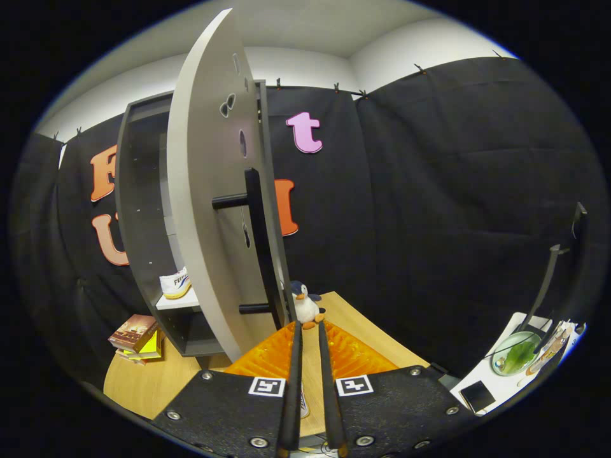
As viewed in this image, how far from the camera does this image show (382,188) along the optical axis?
0.977 metres

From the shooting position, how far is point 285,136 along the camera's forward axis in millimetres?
832

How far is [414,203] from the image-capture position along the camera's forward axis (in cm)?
83.3

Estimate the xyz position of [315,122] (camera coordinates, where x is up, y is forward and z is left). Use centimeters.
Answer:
(57.7, 86.4, -4.3)

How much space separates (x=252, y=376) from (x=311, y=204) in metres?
0.864

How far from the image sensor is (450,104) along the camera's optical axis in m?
0.553

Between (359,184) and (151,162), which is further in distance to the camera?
(359,184)

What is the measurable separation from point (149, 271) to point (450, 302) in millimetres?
1092

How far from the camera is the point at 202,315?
1.924ft

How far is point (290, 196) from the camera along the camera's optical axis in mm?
870

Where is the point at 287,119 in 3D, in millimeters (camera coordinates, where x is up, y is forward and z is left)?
(568, 823, 82)

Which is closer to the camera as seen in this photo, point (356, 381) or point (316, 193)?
point (356, 381)

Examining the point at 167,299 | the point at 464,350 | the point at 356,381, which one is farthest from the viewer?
the point at 464,350

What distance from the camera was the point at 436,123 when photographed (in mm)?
644

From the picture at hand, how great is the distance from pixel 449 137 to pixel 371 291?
3.164 ft

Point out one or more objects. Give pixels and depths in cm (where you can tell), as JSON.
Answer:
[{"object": "grey shoe cabinet", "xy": [142, 210], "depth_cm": 42.8}, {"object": "toy penguin", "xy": [305, 304], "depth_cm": 70.2}, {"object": "white shoe", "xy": [176, 284], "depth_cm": 42.2}, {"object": "white side table", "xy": [508, 375]}]

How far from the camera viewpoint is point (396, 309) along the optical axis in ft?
3.170

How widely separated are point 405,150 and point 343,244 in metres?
0.595
